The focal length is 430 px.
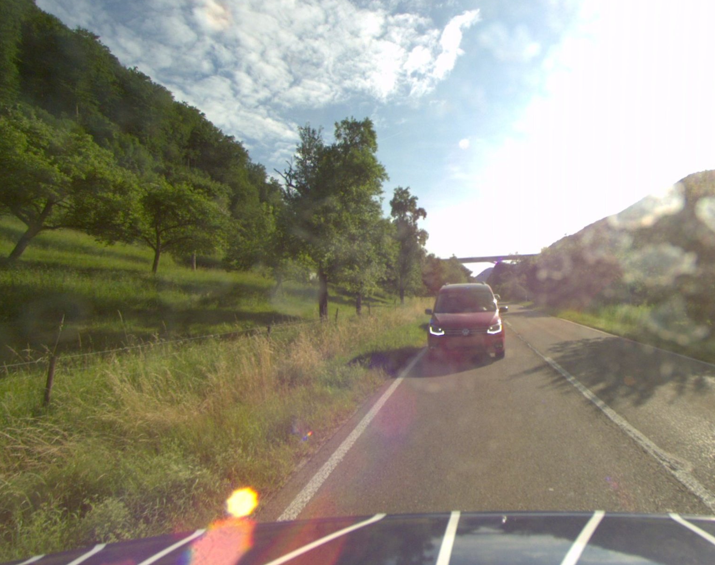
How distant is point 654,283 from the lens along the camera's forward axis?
13.1m

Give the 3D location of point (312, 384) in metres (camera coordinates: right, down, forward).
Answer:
(-0.66, 1.76, 7.61)

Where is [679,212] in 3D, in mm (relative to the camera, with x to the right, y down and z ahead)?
(11210, -2492, 12798)

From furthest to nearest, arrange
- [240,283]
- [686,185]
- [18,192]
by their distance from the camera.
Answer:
[240,283] > [18,192] > [686,185]

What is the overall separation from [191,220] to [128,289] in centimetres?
685

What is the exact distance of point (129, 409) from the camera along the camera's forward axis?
623 centimetres

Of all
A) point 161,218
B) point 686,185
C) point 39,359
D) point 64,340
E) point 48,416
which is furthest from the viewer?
point 161,218

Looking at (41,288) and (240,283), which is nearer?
(41,288)

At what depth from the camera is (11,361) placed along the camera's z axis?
11.3m

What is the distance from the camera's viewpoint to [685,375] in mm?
6652

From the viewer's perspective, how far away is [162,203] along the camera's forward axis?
22.8 metres

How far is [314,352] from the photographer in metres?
11.4

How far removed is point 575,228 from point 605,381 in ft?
99.1

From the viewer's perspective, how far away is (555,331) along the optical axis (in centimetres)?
1512

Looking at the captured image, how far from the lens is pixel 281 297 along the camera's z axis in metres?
25.2

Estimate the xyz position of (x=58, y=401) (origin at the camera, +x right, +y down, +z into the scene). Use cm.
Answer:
(-364, 154, 641)

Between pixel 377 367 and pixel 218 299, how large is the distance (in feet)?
43.2

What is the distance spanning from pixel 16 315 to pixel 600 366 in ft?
50.5

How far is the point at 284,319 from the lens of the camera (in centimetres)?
2019

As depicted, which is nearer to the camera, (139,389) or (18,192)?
(139,389)

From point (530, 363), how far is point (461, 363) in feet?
5.20

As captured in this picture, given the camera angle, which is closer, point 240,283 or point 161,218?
point 161,218

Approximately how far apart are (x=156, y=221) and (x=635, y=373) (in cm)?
2327
